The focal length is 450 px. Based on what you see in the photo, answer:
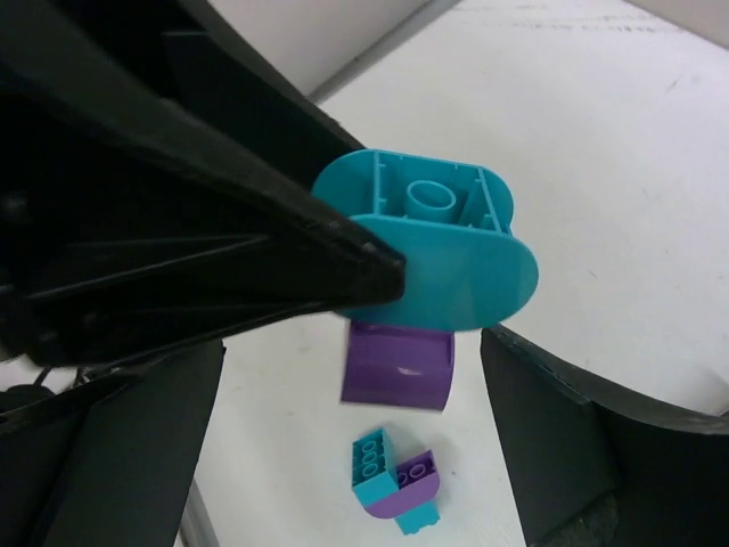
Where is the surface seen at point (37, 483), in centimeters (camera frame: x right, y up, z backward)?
(-4.8, -3.0, -6.5)

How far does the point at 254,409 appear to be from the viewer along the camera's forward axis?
0.45 m

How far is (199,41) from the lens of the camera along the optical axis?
0.358ft

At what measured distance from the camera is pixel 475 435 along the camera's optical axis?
15.04 inches

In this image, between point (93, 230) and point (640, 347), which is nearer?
point (93, 230)

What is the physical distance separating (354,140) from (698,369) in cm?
36.3

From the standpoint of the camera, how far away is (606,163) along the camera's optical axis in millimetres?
446

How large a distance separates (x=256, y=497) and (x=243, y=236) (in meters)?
0.39

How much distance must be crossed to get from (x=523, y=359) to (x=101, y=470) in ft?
0.30

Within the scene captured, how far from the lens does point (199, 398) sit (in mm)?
128

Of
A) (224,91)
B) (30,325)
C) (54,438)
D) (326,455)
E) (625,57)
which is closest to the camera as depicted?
(54,438)

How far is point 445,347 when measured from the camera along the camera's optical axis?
133 mm

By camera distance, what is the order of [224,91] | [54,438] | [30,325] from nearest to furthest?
1. [54,438]
2. [30,325]
3. [224,91]

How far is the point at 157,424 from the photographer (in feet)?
0.34

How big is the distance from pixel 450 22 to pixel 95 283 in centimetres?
62.9

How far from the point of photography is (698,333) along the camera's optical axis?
363mm

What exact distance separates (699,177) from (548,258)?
0.16 meters

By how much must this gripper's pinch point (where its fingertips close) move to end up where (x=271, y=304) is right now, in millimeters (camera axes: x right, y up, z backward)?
(-18, 12, 37)

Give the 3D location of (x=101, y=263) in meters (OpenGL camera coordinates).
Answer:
(-0.055, 0.003, -0.093)

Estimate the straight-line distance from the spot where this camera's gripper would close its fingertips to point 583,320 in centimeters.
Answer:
31.4

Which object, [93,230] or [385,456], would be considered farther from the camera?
[385,456]

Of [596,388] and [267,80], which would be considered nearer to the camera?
[596,388]

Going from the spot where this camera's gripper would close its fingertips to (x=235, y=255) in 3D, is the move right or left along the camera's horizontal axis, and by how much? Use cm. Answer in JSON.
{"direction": "left", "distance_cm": 2.4}

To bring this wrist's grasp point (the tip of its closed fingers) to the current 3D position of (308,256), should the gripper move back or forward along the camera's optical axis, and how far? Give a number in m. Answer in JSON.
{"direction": "back", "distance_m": 0.047}

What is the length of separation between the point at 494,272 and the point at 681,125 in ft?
1.48

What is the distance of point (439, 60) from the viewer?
57.1cm

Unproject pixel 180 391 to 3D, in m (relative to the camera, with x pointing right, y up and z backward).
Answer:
(-0.048, -0.029, -0.115)
